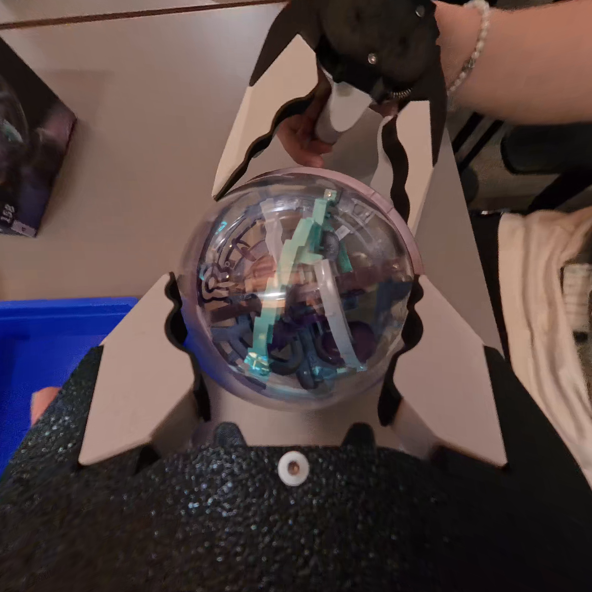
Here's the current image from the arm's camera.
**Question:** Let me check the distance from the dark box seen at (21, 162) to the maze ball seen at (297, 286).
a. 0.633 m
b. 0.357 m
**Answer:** b. 0.357 m

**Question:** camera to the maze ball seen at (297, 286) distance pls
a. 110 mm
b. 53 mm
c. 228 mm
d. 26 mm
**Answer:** a. 110 mm

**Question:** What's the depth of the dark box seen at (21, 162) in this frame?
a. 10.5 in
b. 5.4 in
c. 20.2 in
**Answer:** a. 10.5 in

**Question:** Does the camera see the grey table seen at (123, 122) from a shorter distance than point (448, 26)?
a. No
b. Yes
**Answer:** a. No

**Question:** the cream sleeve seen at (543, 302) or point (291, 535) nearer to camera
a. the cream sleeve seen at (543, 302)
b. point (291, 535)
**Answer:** b. point (291, 535)

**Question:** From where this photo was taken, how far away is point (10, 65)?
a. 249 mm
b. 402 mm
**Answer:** a. 249 mm

